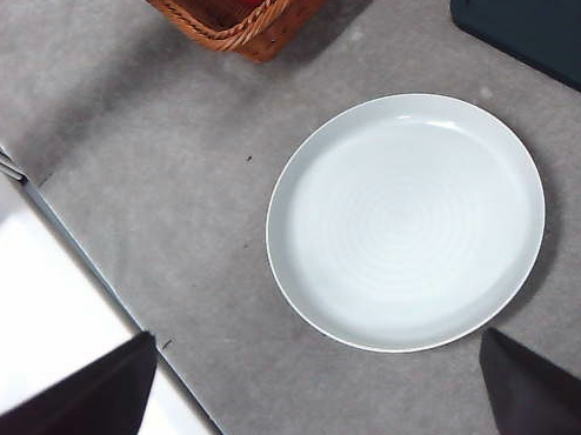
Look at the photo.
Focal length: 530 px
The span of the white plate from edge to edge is 186 mm.
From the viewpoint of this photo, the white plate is 364 mm away.
